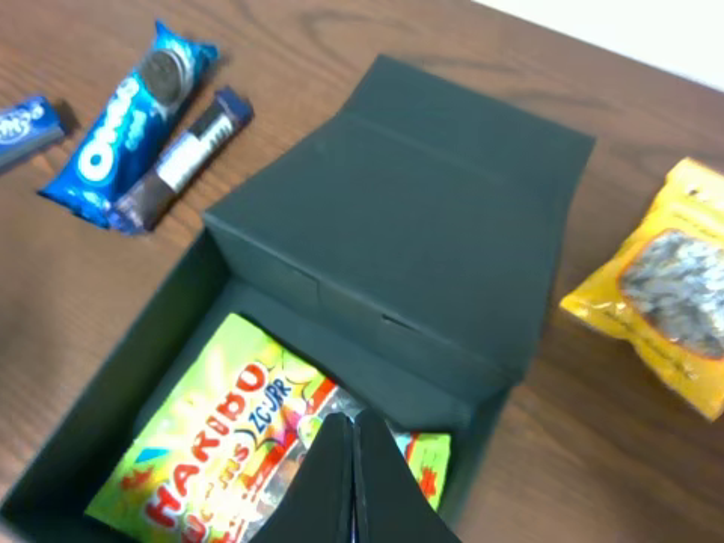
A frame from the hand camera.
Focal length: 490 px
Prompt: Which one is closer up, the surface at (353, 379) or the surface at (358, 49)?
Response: the surface at (353, 379)

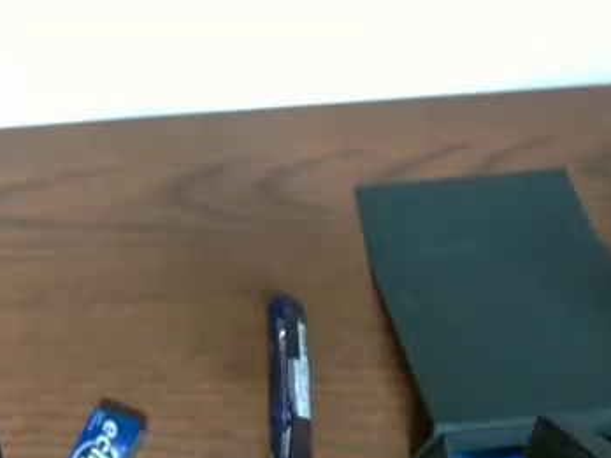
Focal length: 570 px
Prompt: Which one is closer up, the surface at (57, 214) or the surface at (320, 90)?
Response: the surface at (57, 214)

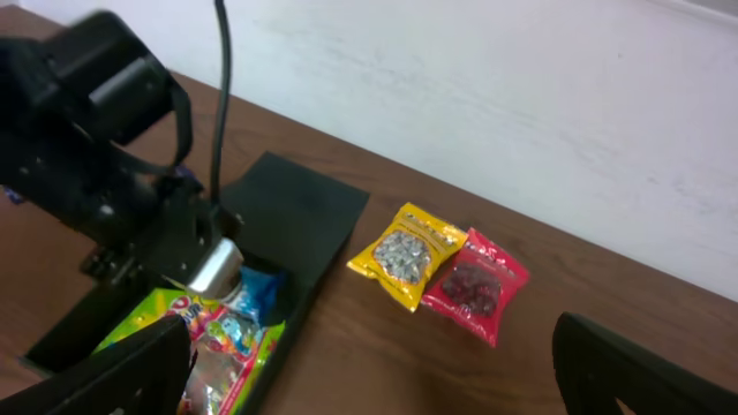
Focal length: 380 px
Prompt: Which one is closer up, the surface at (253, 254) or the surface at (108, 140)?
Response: the surface at (108, 140)

